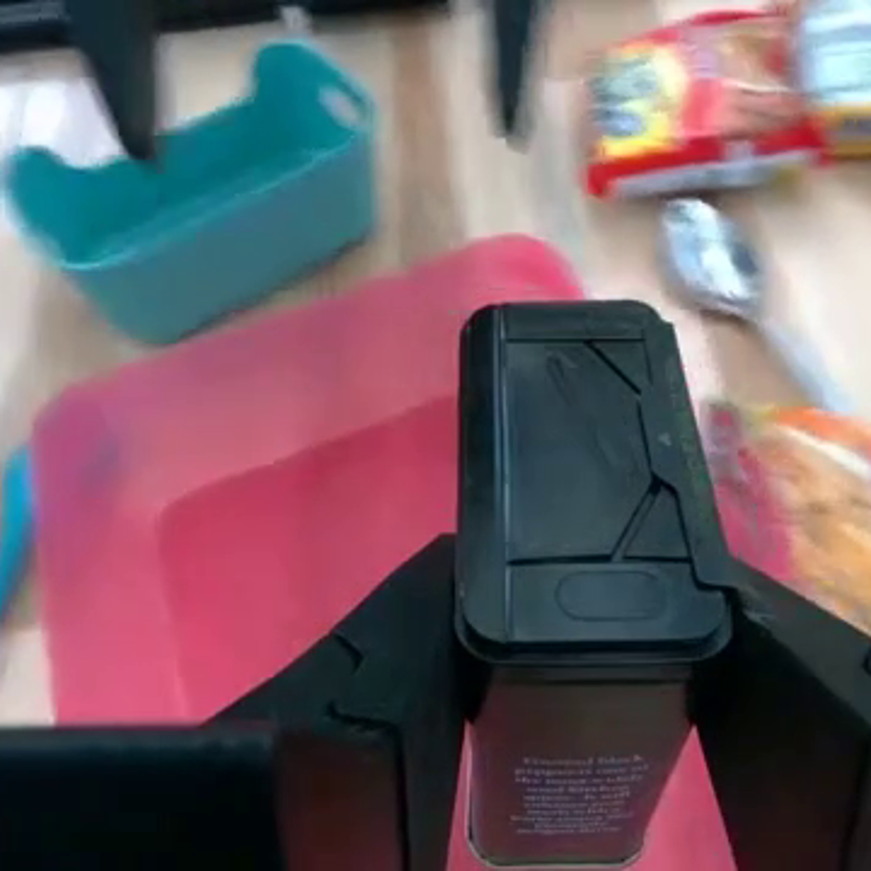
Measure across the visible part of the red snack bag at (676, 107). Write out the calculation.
Physical span ≈ 9.8 cm
Edges: (589, 121), (797, 88)
Span in pixels = √((797 - 589)² + (121 - 88)²) = 211 px
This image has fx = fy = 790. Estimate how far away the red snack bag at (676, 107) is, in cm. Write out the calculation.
Distance from the camera = focal length · physical span / span in pixels = 790 · 9.8 / 211 = 36.7 cm
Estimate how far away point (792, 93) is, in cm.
37.0
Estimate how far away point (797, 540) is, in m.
0.210
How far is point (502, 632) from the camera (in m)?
0.082
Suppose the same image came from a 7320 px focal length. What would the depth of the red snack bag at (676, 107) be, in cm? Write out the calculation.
Distance from the camera = focal length · physical span / span in pixels = 7320 · 9.8 / 211 = 340.0 cm
